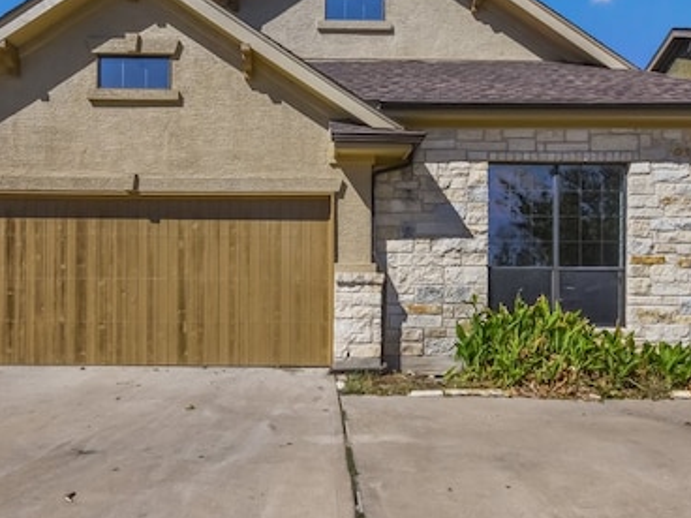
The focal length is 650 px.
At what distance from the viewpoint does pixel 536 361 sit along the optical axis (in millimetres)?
7519

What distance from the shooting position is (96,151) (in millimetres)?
8024

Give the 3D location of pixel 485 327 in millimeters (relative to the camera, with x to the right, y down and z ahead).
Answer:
(1674, 825, 7817)

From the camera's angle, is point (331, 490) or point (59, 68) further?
point (59, 68)

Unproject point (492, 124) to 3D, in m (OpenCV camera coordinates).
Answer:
(1.88, -1.71, 8.41)

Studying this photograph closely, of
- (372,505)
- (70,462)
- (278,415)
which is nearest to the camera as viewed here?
(372,505)

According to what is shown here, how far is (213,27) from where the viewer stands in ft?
26.0

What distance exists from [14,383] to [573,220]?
23.3 feet

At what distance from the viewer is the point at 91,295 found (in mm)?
8126

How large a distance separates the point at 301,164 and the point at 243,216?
1.00 metres

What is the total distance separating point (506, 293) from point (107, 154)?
5.35 m

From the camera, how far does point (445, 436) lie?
5.51 m

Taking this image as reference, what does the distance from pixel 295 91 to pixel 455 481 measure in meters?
5.32

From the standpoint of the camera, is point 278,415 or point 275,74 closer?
point 278,415

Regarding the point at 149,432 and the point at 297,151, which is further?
the point at 297,151

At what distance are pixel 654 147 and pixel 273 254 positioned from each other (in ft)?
16.7

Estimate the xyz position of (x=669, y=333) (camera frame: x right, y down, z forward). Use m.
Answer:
(4.16, 0.96, 8.44)

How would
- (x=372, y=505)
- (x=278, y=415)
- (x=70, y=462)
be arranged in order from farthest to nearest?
(x=278, y=415) → (x=70, y=462) → (x=372, y=505)

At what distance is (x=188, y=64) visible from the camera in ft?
26.4

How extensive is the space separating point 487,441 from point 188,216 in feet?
15.5

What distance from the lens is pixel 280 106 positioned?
8081 millimetres

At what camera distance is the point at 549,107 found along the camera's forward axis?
819 centimetres

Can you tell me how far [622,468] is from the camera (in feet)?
15.6
